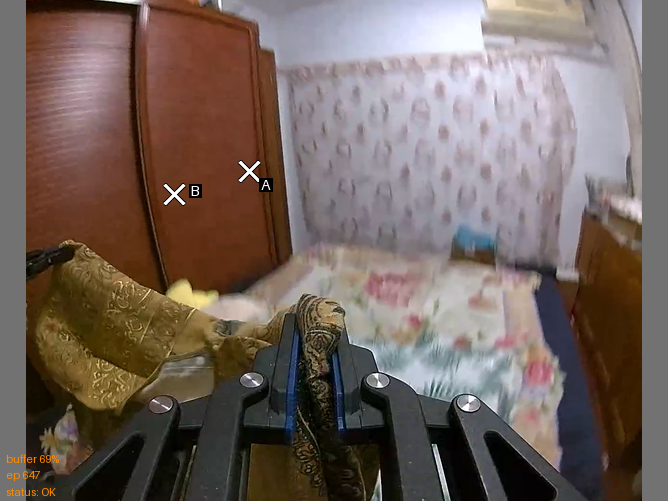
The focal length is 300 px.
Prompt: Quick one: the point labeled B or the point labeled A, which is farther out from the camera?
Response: point labeled A

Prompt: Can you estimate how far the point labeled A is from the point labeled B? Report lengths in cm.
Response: 50.2

